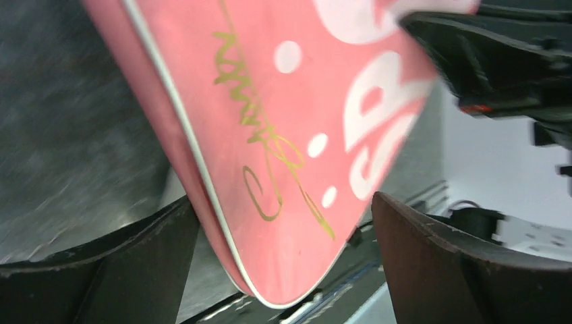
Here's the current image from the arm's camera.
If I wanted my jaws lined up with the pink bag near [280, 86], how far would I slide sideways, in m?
0.003 metres to the left
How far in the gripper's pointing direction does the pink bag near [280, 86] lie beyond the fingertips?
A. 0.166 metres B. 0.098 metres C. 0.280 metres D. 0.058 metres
D. 0.058 metres
